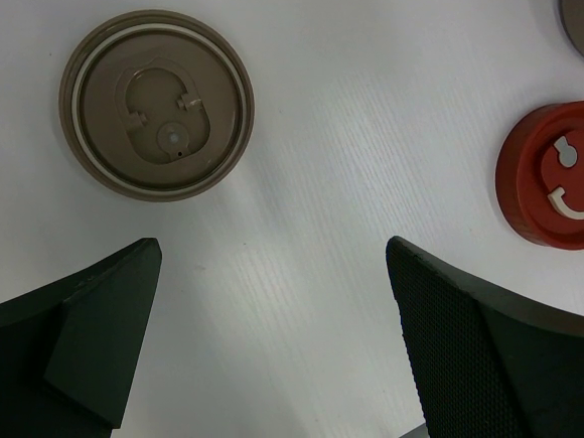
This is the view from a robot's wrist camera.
I need the width of the brown lid at <157, 91>.
11.8cm
Can you tell how far the red lid at <540, 165> is from the camera?
29.0cm
